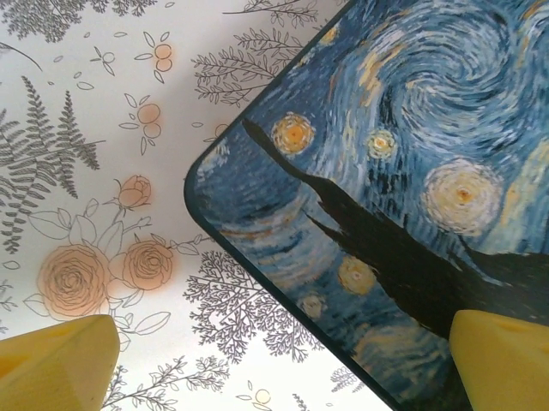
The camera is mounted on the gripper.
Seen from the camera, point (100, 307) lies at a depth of 7 in.
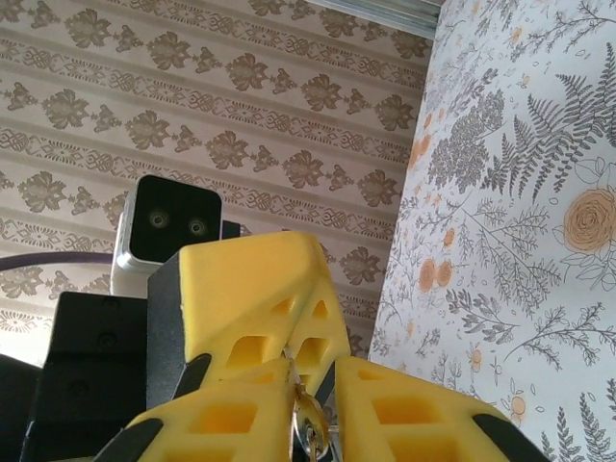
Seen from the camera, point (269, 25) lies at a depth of 26 in.
